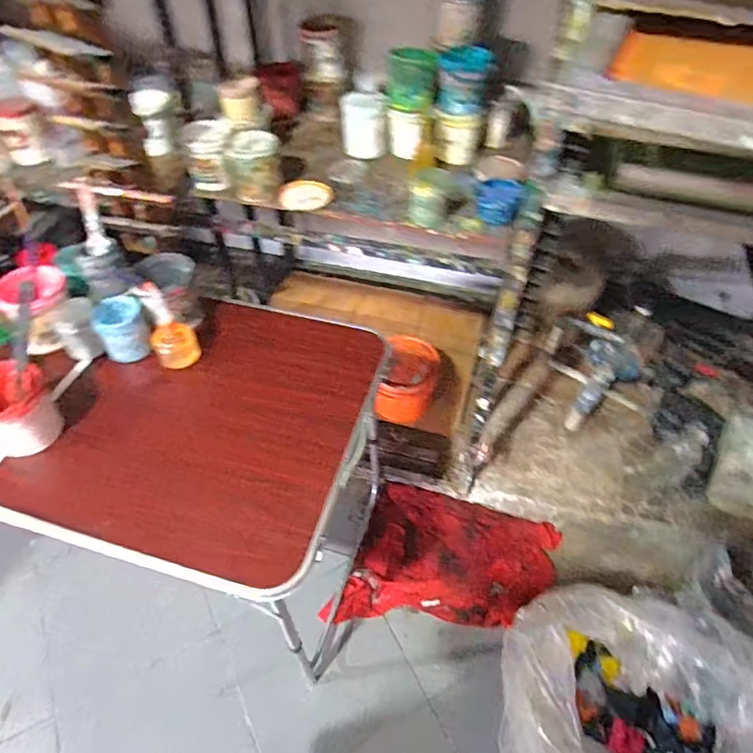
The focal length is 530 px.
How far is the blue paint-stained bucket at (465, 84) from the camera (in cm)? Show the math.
Edge pixels: (465, 45), (465, 114)
Physical size ≈ 17.7 cm
Size in the image = 114 - 45 = 69 px
Distance from the camera = focal length × physical size / size in the image = 530 × 17.7 / 69 = 136.0 cm
